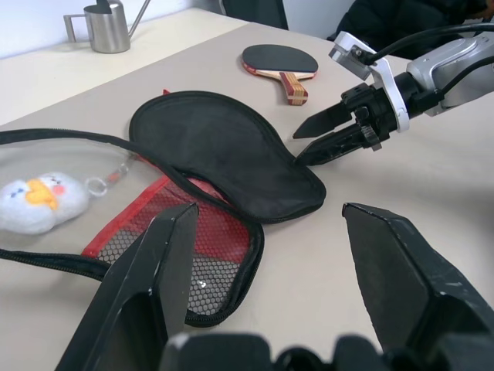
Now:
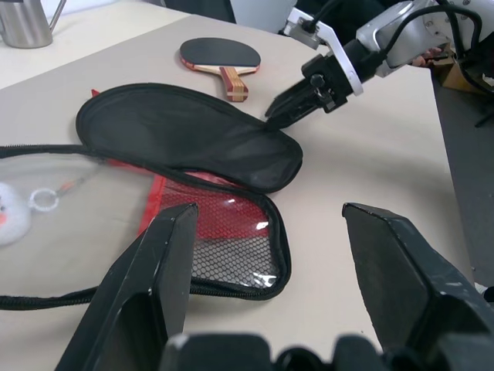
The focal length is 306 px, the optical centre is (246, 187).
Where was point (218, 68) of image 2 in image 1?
[278, 73]
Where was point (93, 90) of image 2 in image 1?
[164, 90]
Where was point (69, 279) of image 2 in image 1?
hidden
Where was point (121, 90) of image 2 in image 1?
[189, 91]
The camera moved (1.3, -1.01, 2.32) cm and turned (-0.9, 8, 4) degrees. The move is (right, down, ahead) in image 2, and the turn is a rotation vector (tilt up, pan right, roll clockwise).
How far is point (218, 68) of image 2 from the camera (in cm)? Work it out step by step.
Same point in image 1: (278, 73)
Lens distortion: small
Corrected for the turn = (278, 73) rotated by (0.9, -8, -4) degrees = (227, 67)
Parallax in x = 227 − 218 = 9 px, too small to triangulate
Depth by eye ≈ 51.2 cm
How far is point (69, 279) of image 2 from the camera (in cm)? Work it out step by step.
Same point in image 1: hidden, so can't triangulate
Depth by eye ≈ 22.3 cm
